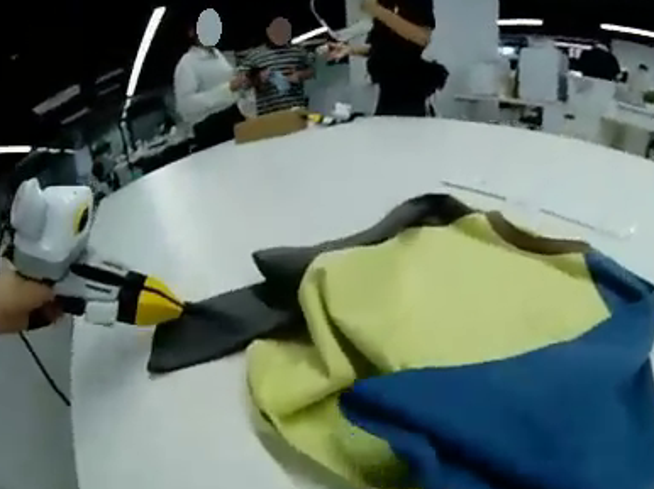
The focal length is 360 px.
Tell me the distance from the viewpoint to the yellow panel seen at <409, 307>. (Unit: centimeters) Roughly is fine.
Looks like 27 centimeters.
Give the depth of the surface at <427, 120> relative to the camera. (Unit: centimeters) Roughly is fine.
It's 116 centimeters away.
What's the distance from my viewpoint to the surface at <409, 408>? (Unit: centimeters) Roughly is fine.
It's about 15 centimeters away.
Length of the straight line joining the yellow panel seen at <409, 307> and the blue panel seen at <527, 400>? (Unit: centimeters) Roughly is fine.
Just about 14 centimeters.
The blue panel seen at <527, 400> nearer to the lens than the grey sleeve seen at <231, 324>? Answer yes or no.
Yes.
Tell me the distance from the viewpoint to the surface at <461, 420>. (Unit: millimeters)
Around 140 millimeters.
